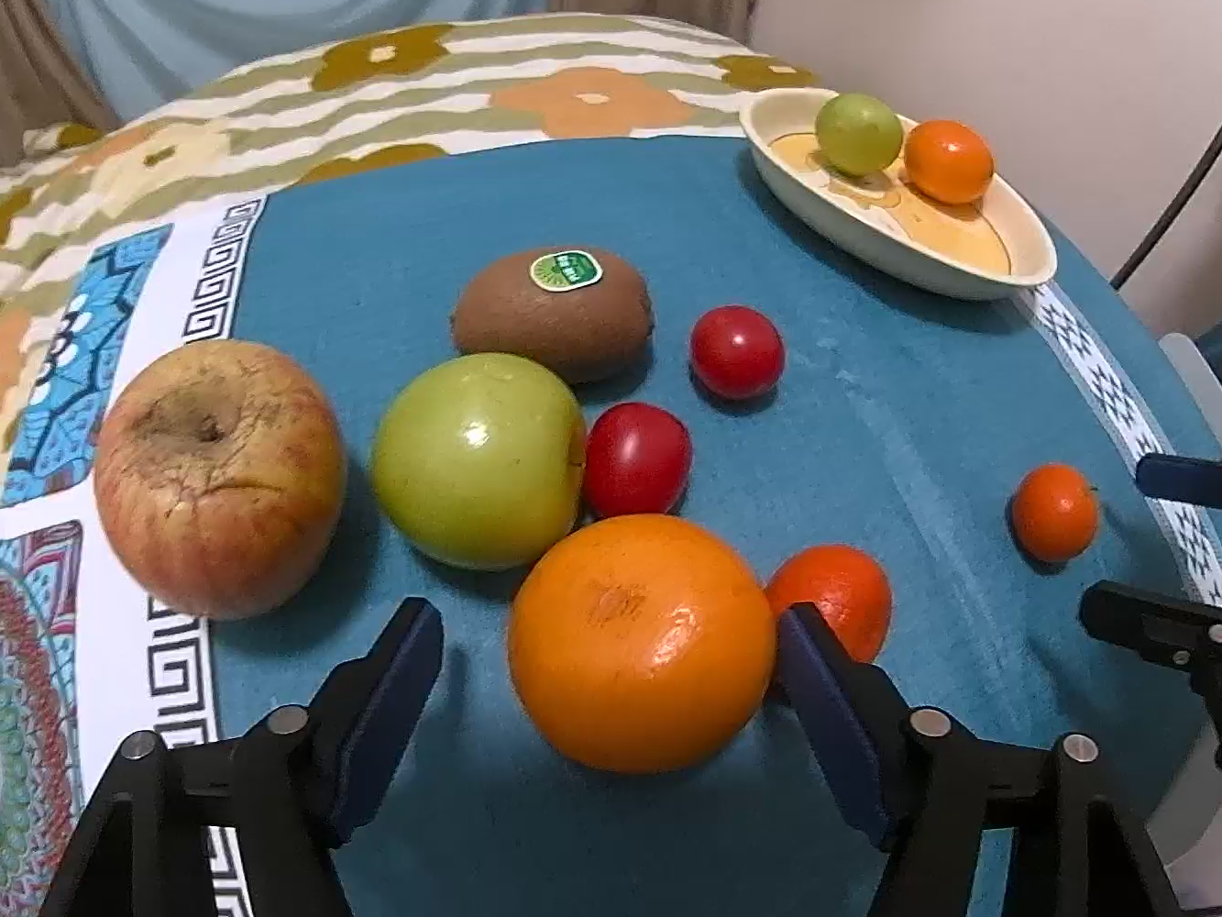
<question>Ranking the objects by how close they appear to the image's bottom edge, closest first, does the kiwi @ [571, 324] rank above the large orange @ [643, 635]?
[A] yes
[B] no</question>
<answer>[B] no</answer>
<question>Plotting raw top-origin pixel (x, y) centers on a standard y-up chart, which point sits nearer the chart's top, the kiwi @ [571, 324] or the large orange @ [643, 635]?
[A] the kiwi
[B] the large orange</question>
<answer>[B] the large orange</answer>
